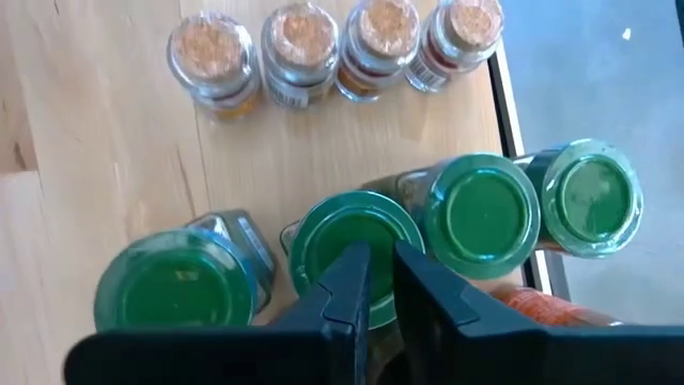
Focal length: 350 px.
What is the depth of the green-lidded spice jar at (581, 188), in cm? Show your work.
Actual span: about 4.3 cm
Opposite edges: (569, 144), (600, 256)
Span in the image = sqrt((600 - 569)^2 + (256 - 144)^2) = 116 px
Distance from the camera = focal length * actual span / span in the image = 350 * 4.3 / 116 = 13.0 cm
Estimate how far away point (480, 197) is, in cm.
11.9
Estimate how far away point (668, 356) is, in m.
0.04
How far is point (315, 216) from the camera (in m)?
0.11
